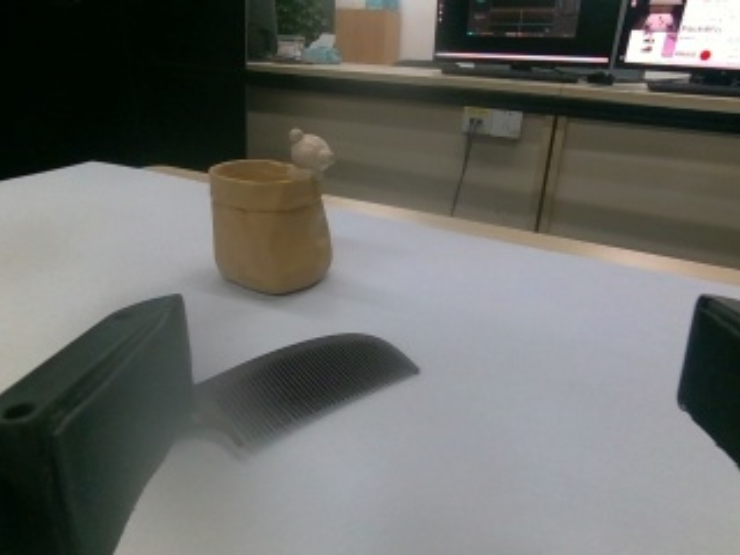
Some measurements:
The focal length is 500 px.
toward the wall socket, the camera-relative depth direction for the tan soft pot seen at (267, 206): farther
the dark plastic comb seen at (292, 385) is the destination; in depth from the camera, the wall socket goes closer
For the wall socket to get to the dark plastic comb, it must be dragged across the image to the left.
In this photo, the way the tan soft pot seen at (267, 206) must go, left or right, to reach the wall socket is right.
